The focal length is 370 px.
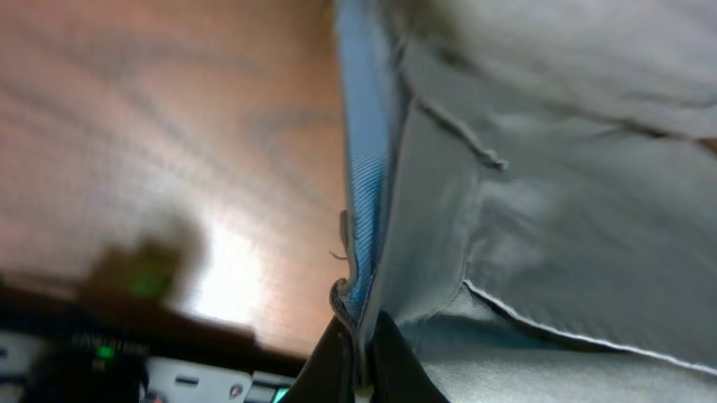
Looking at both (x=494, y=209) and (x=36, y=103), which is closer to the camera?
(x=36, y=103)

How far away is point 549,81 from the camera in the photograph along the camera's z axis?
26.9cm

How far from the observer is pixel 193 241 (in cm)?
25.3

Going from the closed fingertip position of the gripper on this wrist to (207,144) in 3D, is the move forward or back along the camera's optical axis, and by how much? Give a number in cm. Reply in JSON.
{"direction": "forward", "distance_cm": 14.0}

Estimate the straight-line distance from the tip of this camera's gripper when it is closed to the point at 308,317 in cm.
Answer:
21.4

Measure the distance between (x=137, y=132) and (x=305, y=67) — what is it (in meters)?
0.112

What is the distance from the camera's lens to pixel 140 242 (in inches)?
9.58

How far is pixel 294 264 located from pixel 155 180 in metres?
0.112

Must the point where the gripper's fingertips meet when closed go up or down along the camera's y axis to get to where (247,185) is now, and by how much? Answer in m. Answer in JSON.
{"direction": "up", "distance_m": 0.045}

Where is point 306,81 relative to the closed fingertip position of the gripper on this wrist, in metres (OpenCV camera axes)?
(-0.035, -0.113, 0.143)

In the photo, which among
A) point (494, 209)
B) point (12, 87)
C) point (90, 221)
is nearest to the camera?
point (12, 87)

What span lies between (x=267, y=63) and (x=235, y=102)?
32 mm

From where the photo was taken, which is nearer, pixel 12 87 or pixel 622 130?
pixel 12 87

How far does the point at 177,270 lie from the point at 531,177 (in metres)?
0.272

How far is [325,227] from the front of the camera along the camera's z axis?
0.275 metres

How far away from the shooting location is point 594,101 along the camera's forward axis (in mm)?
279

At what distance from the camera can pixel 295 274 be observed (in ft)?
0.922

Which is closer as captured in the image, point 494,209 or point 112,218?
point 112,218

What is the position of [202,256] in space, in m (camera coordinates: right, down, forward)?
(-0.113, 0.039, 0.258)

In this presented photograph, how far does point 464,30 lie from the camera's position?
0.248 m

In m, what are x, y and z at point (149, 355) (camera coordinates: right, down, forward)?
(-0.148, 0.107, 0.252)

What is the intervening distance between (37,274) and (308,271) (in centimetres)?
17.6

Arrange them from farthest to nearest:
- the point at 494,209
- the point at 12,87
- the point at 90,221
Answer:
the point at 494,209 → the point at 90,221 → the point at 12,87

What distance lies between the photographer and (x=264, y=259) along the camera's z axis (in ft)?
0.887

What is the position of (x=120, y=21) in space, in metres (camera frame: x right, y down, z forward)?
(-0.135, -0.102, 0.202)

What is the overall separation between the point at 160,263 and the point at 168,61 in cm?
13.4

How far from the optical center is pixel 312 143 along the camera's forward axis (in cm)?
25.3
